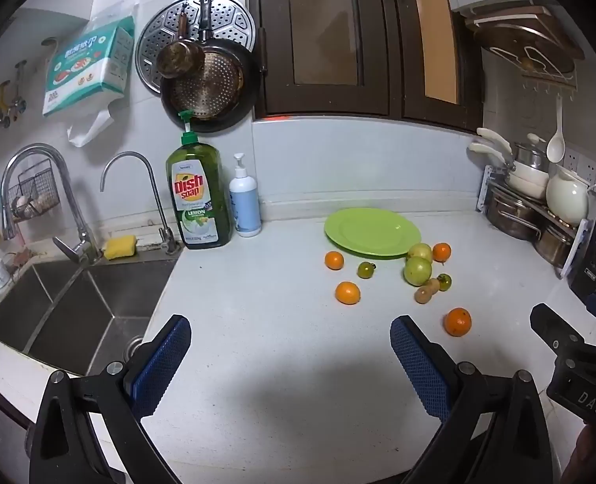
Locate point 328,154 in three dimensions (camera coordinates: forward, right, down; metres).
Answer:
(0.558, 0.075, -0.212)

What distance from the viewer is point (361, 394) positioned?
0.743 feet

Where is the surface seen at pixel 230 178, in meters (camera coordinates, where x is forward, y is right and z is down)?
(0.558, -0.164, -0.155)

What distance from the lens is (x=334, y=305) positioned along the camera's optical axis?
1.158 ft

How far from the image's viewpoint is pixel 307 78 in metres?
0.524

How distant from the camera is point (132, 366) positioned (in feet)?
0.203

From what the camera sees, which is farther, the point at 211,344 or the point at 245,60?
the point at 245,60

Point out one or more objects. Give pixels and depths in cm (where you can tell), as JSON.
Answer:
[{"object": "green plate", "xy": [372, 233], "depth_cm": 53.3}, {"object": "dish soap bottle", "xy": [199, 193], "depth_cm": 43.7}, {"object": "white pump bottle", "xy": [245, 201], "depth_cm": 49.5}, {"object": "sink", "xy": [69, 307]}]

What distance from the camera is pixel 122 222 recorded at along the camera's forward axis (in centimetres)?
56.1

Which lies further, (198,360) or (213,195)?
(213,195)

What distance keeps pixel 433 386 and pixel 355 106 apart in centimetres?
65.3

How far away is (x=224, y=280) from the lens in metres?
0.410

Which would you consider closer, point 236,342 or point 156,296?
point 236,342

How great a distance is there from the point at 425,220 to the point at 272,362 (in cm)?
54.6

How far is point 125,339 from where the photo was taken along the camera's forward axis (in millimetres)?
513

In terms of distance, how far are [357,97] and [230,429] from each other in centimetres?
71.9

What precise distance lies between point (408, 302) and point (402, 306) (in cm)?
1.4

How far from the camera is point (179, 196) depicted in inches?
17.08
